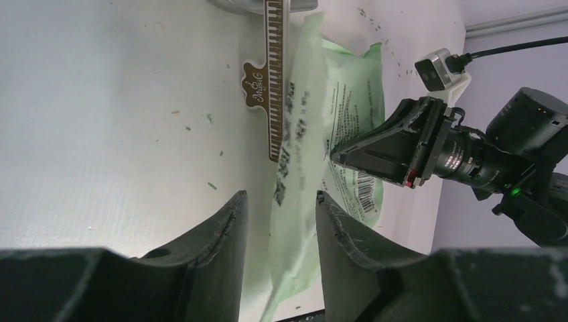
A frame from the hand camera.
The surface at x=61, y=40 sits 17 centimetres from the camera.
The distance separating the surface at x=298, y=100 and the surface at x=61, y=40 is roughly 17 centimetres.
The depth of the surface at x=164, y=152 is 22 centimetres.
